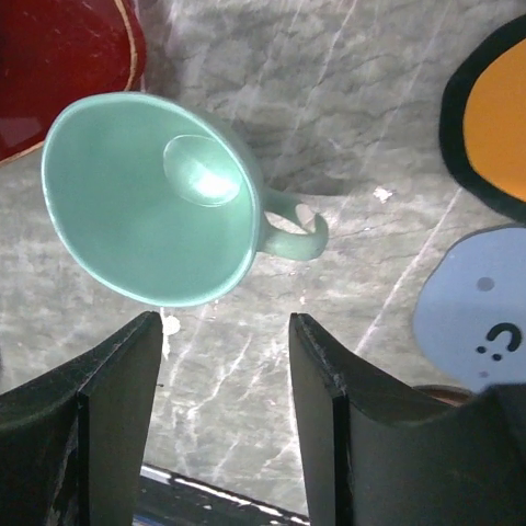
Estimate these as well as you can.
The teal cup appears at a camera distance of 9.0 in.
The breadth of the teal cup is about 3.6 in.
